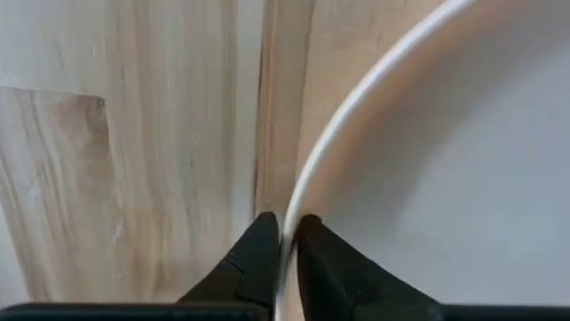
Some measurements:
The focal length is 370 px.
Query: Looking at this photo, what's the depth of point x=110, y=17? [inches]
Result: 3.6 in or so.
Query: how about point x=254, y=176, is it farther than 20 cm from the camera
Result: No
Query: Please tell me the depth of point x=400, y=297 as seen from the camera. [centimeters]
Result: The camera is 6.3 cm from point x=400, y=297.
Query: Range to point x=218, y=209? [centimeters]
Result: I'd say 11.3 cm.
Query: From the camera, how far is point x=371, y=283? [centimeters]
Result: Maybe 6.7 cm.
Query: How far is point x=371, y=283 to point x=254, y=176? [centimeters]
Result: Best guess: 5.0 cm.
